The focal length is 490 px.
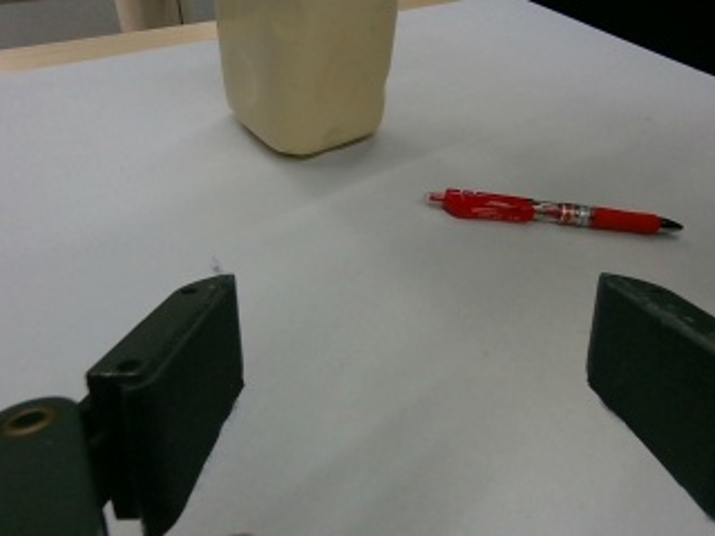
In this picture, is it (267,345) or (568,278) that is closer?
(267,345)

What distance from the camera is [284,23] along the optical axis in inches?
9.37

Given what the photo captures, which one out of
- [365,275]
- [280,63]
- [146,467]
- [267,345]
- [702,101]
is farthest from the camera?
[702,101]

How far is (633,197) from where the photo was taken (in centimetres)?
30.3

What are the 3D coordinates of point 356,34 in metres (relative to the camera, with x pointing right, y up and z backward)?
(0.000, 0.124, -0.256)

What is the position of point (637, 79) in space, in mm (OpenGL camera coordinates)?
(269, 181, -451)

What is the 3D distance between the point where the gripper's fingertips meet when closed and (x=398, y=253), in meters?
0.135

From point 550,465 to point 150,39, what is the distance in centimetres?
48.3

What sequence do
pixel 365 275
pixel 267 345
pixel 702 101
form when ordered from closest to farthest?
1. pixel 267 345
2. pixel 365 275
3. pixel 702 101

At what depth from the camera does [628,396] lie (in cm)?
8.6

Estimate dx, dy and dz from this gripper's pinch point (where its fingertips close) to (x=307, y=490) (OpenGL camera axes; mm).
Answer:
(-31, -66, -48)

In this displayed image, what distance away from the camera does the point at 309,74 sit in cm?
25.6

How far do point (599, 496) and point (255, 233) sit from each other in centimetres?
18.8

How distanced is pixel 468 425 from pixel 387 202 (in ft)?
0.453

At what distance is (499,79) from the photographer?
0.416 metres

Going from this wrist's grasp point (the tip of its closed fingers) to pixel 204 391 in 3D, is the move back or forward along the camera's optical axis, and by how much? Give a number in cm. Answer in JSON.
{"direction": "back", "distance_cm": 3.3}

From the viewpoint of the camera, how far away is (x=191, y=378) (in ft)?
0.246

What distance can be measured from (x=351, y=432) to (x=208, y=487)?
0.167 ft

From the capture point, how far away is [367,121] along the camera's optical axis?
12.08 inches

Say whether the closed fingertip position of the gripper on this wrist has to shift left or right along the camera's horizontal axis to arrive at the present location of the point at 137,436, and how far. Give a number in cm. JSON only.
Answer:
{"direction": "left", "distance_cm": 4.4}

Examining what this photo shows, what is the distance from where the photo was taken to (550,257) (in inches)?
10.03

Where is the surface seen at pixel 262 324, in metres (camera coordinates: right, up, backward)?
(-0.040, -0.024, -0.208)

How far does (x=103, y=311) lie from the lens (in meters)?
0.206

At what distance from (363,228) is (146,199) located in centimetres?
11.6

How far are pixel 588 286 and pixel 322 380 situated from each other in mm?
145

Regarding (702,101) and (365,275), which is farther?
(702,101)
